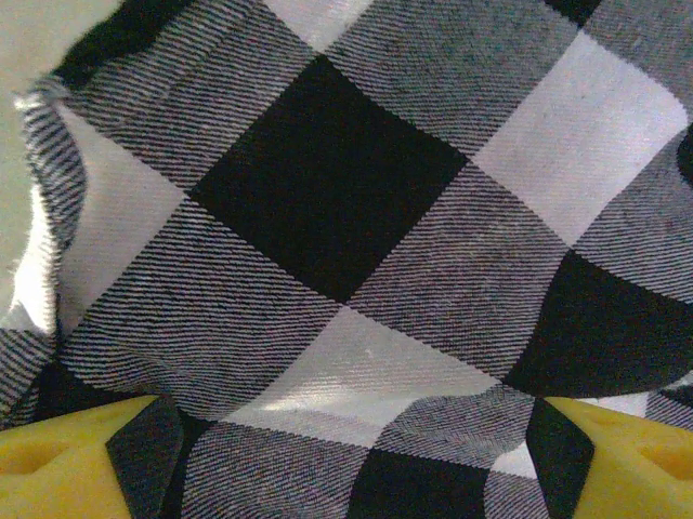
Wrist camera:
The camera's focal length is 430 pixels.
Give me the depth of the point at (213, 384). Roughly is fine.
0.09m
What's the range from the camera to the point at (181, 216)? Roughly is fine.
0.09m
Tell me how far into the scene the point at (261, 361) sits, measured from the camera. Roughly is fine.
0.09m
If I drew a straight line from the point at (261, 361) to the point at (0, 165), how long would it be? Roughly is fine.
0.06m
Let me know whether the point at (486, 261) is farther from the camera than 0.069m.
Yes
